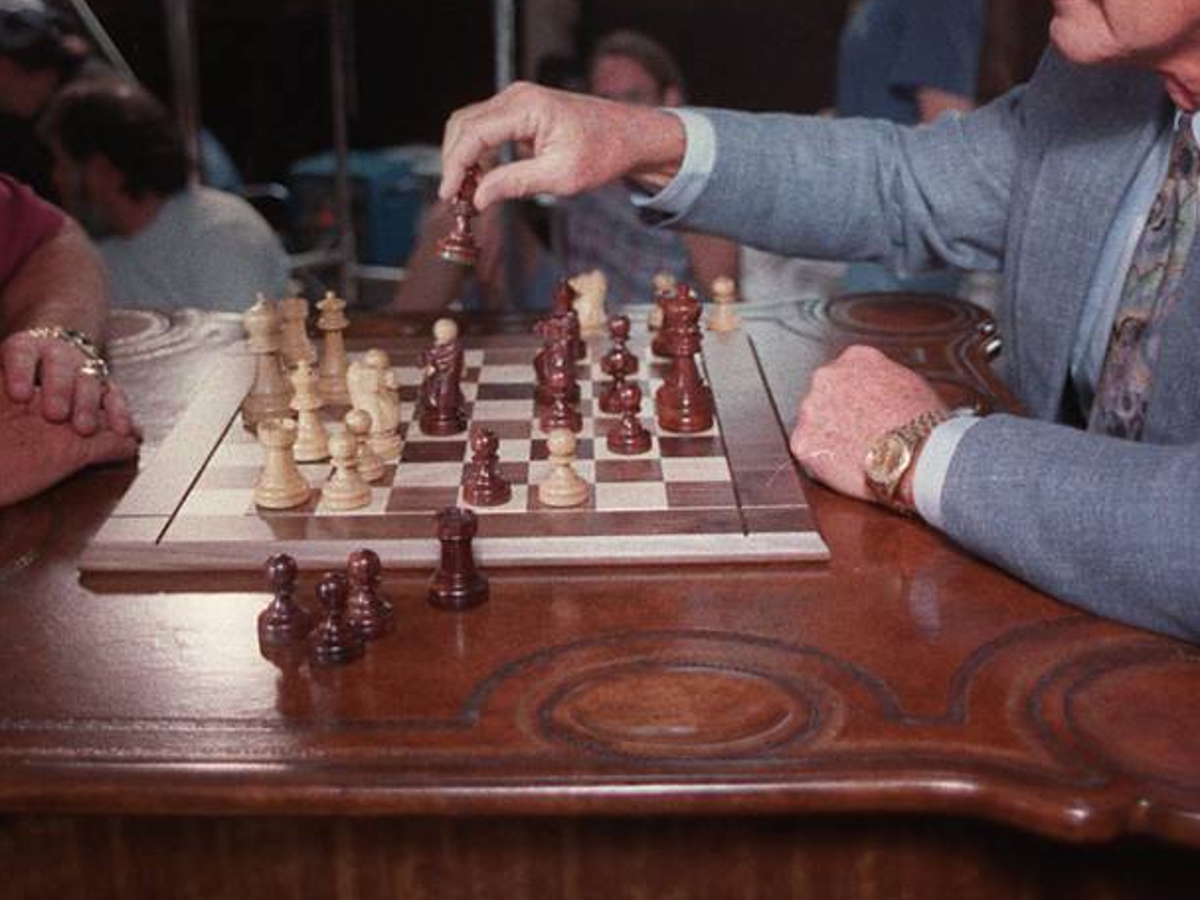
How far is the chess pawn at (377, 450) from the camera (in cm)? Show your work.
Opposite edges: (359, 408), (377, 483)
Actual size ≈ 7.9 cm
Size in the image = sqrt((377 - 359)^2 + (483 - 408)^2) = 77 px
Focal length ≈ 1670 px
Distance from the camera = focal length * actual size / size in the image = 1670 * 7.9 / 77 = 171.3 cm
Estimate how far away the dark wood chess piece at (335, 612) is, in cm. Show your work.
Opposite edges: (324, 572), (348, 662)
Actual size ≈ 7.5 cm
Size in the image = sqrt((348 - 324)^2 + (662 - 572)^2) = 93 px
Distance from the camera = focal length * actual size / size in the image = 1670 * 7.5 / 93 = 134.7 cm
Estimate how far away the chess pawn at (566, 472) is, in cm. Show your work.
Opposite edges: (556, 427), (565, 509)
Actual size ≈ 8.0 cm
Size in the image = sqrt((565 - 556)^2 + (509 - 427)^2) = 82 px
Distance from the camera = focal length * actual size / size in the image = 1670 * 8.0 / 82 = 162.9 cm
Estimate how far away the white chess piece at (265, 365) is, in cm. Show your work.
Opposite edges: (264, 300), (262, 425)
Actual size ≈ 14.9 cm
Size in the image = sqrt((264 - 262)^2 + (425 - 300)^2) = 125 px
Distance from the camera = focal length * actual size / size in the image = 1670 * 14.9 / 125 = 199.1 cm
